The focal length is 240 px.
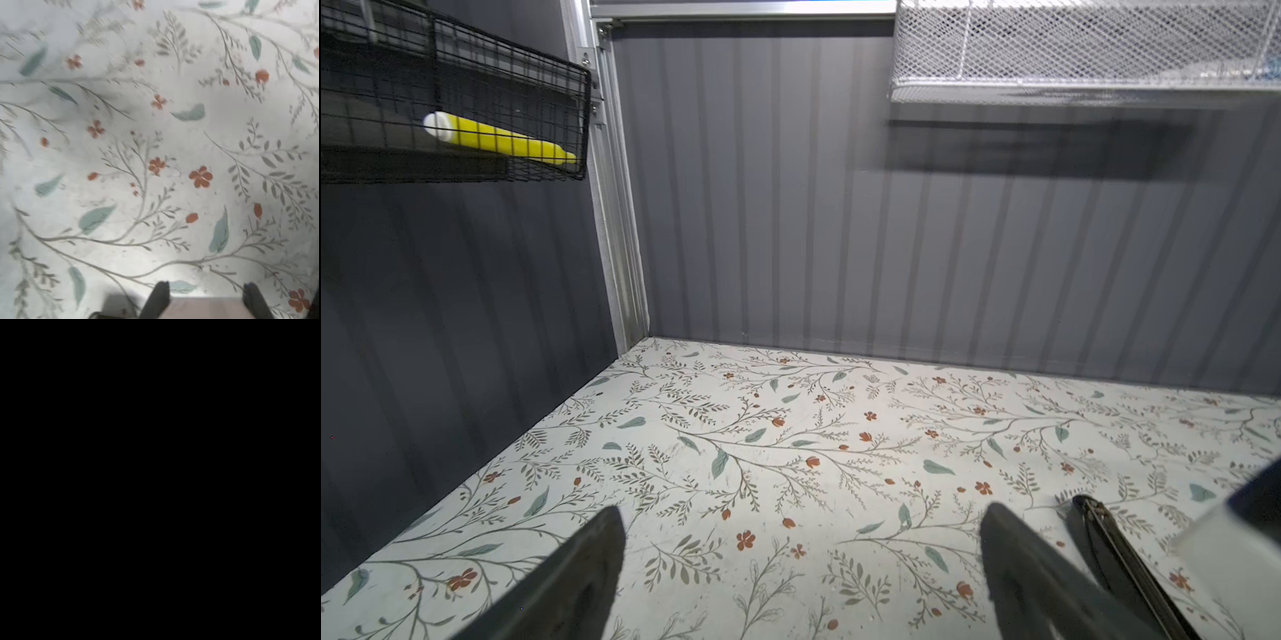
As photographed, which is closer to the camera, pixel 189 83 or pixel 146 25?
pixel 189 83

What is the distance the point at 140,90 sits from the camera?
209 mm

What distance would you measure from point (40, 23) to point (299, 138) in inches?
9.73

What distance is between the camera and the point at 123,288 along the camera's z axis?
180 mm

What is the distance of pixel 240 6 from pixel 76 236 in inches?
8.86

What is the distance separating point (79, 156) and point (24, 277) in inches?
3.55

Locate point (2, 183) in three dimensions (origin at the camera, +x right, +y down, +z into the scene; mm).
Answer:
(-119, 18, 218)

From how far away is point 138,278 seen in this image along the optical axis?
0.587 ft

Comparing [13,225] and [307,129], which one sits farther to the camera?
[13,225]

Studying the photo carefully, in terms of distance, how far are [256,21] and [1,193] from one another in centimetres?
24.8

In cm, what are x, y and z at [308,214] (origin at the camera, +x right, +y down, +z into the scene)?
(10.9, 3.8, 15.8)

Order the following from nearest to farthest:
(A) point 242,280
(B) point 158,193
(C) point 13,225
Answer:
(A) point 242,280 < (B) point 158,193 < (C) point 13,225

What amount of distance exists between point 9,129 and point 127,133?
99 millimetres

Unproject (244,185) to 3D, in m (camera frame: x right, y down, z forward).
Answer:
(0.065, 0.018, 0.174)

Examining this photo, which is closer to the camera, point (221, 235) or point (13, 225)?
point (221, 235)

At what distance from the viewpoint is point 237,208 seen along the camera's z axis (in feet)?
0.564

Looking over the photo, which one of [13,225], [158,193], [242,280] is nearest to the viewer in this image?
[242,280]

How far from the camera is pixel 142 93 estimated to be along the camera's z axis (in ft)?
0.684

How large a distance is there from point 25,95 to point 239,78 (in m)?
0.182

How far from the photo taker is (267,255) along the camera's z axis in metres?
0.160

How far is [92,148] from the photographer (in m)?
0.208

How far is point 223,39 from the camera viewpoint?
0.665 ft

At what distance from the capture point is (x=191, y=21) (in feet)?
0.699
